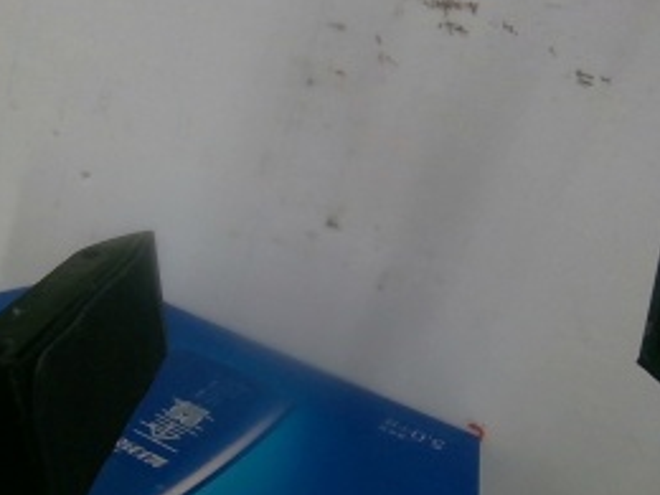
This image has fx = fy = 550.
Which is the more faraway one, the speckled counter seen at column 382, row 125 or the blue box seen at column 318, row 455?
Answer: The speckled counter is further.
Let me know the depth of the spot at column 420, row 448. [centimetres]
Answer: Looks like 25.9 cm.
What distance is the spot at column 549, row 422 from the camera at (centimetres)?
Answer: Maybe 28.3 cm.
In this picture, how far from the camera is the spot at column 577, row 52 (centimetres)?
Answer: Depth: 25.7 cm.
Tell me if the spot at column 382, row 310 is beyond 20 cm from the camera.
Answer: Yes.
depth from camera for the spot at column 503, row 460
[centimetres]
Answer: The camera is 29.1 cm from the spot at column 503, row 460.
